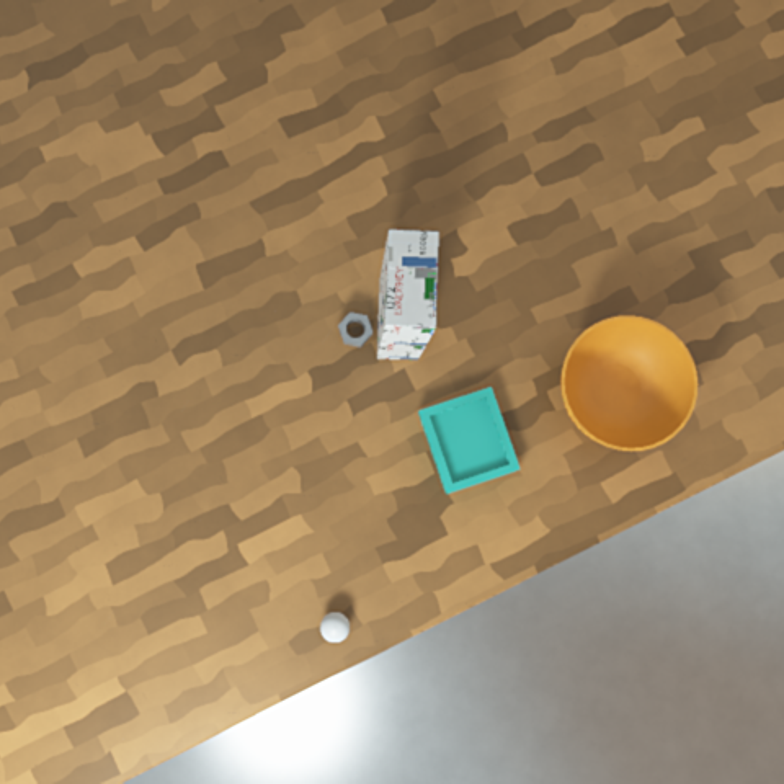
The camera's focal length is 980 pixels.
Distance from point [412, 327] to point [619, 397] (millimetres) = 307
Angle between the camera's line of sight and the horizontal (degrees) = 83
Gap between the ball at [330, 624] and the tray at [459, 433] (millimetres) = 165
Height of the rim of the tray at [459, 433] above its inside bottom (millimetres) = 8
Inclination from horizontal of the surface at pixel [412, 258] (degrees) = 0
